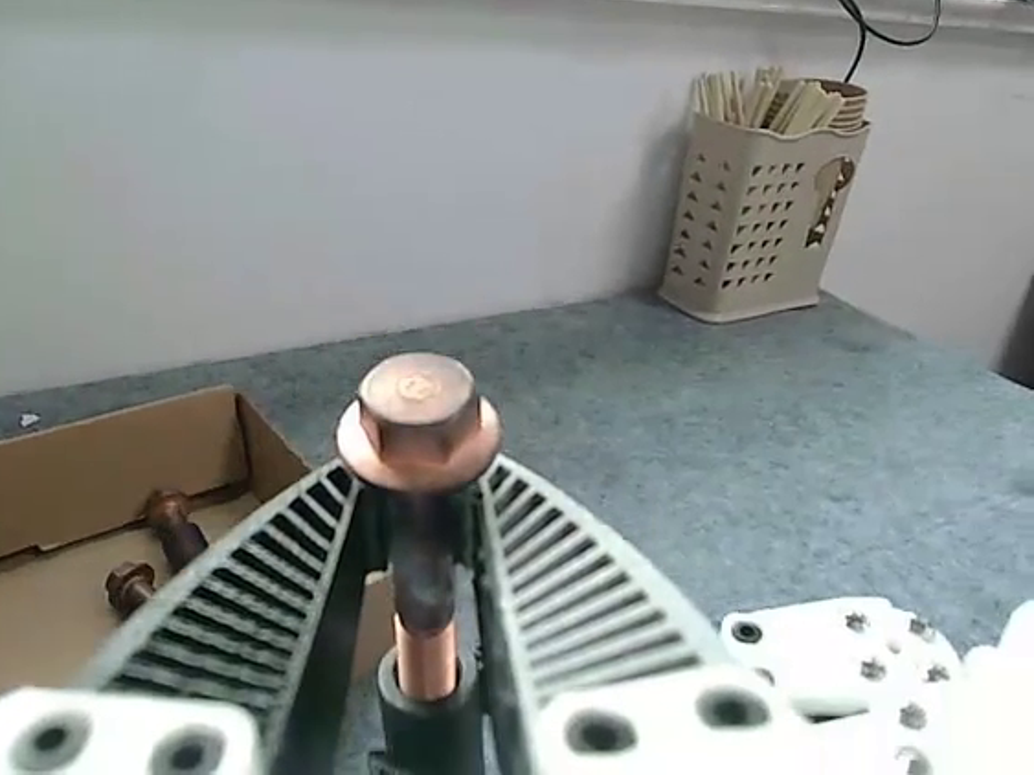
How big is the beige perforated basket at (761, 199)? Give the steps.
Real size ≈ 15.4 cm
Opposite edges: (743, 319), (778, 135)
Size in the image = sqrt((778 - 743)^2 + (319 - 135)^2) = 187 px
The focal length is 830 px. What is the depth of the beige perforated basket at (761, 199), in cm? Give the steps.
Depth = focal length * real size / size in the image = 830 * 15.4 / 187 = 68.4 cm
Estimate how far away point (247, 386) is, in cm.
51.5
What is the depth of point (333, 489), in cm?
11.6
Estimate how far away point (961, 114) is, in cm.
82.6
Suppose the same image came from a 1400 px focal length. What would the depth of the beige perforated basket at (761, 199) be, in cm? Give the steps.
Depth = focal length * real size / size in the image = 1400 * 15.4 / 187 = 115.3 cm
